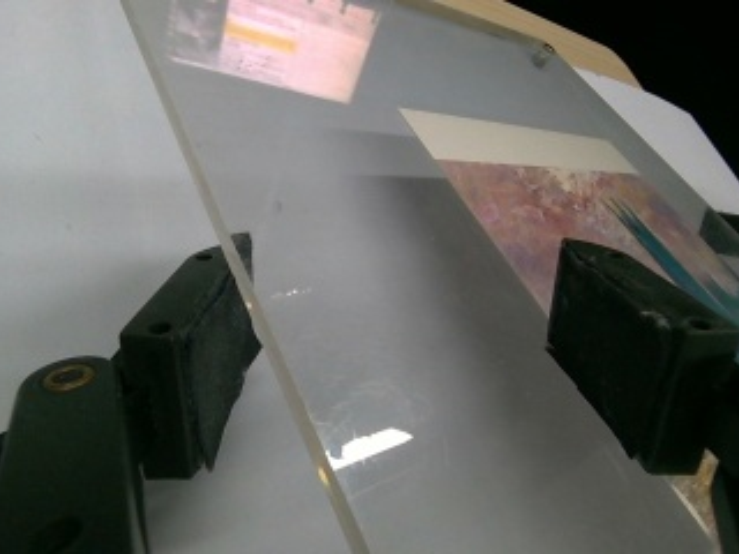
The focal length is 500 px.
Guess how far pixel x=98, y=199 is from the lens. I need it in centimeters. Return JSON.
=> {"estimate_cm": 10.9}
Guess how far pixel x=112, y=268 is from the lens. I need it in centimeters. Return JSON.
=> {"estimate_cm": 10.4}
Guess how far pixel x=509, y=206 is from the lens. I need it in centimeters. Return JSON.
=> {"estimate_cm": 13.4}
